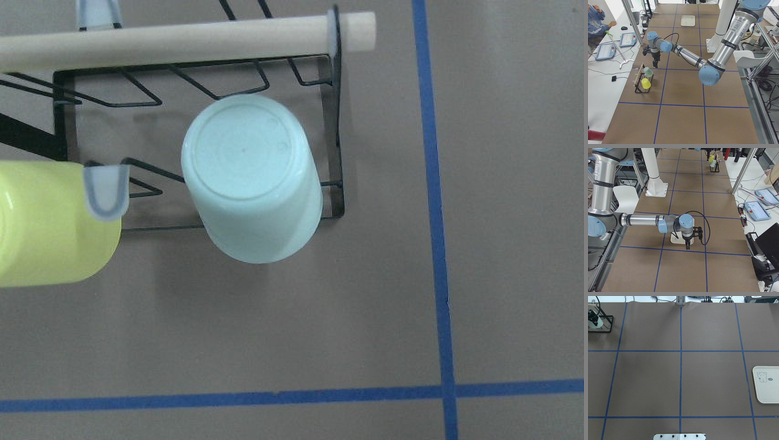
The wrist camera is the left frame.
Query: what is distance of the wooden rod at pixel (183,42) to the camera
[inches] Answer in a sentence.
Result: The estimated depth of the wooden rod at pixel (183,42) from the camera is 6.8 in.
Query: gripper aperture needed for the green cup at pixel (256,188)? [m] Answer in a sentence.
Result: In reality, the green cup at pixel (256,188) is 0.058 m wide.
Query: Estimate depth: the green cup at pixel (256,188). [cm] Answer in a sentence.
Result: The distance between the lens and the green cup at pixel (256,188) is 18.5 cm.
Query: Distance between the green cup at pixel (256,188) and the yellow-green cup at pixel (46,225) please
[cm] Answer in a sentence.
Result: A straight line from the green cup at pixel (256,188) to the yellow-green cup at pixel (46,225) would be 10.7 cm long.
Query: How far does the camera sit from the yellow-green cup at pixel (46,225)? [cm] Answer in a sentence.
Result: In this image, the depth of the yellow-green cup at pixel (46,225) is roughly 20.5 cm.
